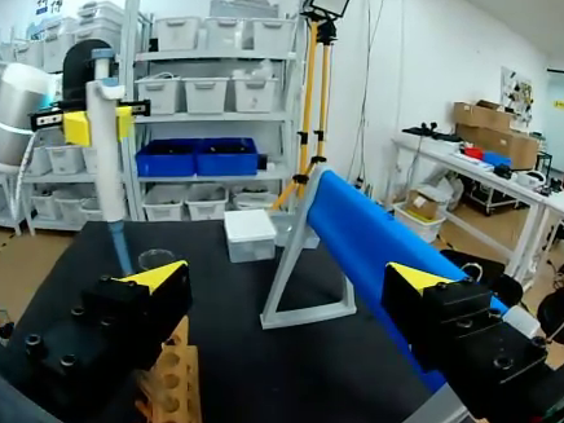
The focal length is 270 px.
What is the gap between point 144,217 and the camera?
1859 mm

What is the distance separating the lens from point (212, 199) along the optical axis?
2.15 m

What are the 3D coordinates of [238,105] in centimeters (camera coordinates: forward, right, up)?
(164.7, -28.4, 67.6)

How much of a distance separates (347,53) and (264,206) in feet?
5.23

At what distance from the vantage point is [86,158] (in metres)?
1.62

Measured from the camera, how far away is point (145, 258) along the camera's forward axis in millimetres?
441

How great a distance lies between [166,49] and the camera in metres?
1.42

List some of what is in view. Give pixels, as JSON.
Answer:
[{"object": "rack", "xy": [173, 413]}]

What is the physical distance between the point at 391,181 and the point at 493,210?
147.5 centimetres

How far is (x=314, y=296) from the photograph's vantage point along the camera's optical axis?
0.50m

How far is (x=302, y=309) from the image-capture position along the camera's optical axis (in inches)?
17.70

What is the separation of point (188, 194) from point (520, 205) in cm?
393.4

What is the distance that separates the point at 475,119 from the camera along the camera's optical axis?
7.767 feet

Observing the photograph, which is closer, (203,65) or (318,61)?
(203,65)

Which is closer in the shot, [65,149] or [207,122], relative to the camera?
[65,149]

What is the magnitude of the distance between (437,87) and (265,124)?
2046mm

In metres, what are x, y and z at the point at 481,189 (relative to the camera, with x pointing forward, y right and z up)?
(2.520, 2.287, 0.163)

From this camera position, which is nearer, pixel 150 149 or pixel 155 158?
pixel 155 158
